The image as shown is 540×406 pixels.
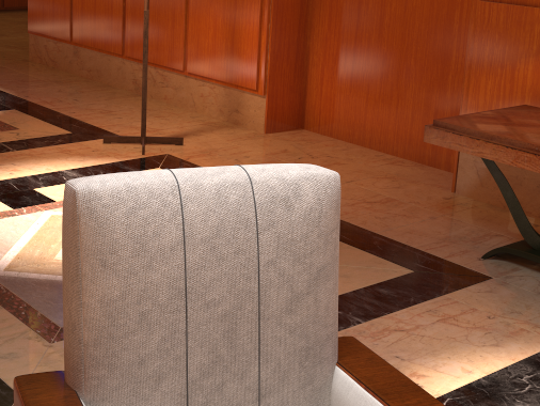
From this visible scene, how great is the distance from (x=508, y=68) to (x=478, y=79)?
0.19 metres

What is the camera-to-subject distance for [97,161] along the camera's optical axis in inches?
212

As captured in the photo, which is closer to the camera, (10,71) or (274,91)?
(274,91)

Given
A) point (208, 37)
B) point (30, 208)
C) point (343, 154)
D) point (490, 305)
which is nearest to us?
point (490, 305)

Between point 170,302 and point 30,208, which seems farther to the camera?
point 30,208

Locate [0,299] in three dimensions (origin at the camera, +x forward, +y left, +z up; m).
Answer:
(3.50, 1.01, -0.36)

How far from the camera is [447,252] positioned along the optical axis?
14.1 feet

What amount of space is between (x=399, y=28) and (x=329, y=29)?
0.59 meters

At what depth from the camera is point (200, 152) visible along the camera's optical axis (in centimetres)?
573

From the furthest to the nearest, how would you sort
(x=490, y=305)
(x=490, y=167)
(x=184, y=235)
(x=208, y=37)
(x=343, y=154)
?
(x=208, y=37) > (x=343, y=154) > (x=490, y=167) > (x=490, y=305) > (x=184, y=235)

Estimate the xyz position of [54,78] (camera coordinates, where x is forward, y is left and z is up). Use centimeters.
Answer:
(776, 180, 104)

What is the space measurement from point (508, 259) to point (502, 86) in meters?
1.00

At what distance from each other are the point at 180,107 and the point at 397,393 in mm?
5290

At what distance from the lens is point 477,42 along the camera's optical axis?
4.88m

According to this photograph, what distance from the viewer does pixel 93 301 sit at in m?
1.71

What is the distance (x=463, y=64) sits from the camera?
5.42 meters

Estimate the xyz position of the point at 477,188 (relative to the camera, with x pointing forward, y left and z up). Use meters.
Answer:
(5.10, -1.09, 0.08)

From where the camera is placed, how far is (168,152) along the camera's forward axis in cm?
568

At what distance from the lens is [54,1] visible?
7957 millimetres

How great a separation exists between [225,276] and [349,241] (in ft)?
8.59

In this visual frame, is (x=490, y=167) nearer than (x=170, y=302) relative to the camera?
No

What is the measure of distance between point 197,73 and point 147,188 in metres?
4.99

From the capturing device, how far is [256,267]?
1.80 meters
